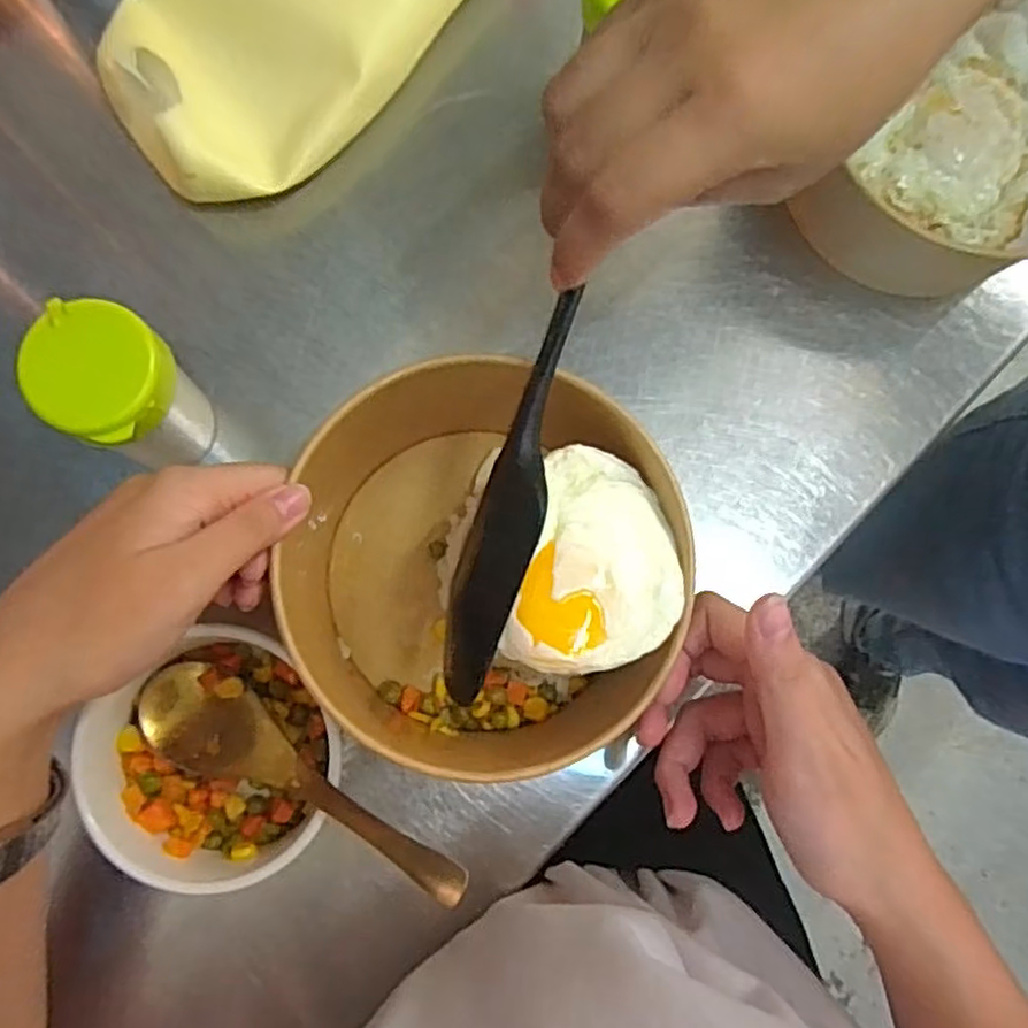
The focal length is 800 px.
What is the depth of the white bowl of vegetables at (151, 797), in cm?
31.5
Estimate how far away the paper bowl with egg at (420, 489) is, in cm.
30.8
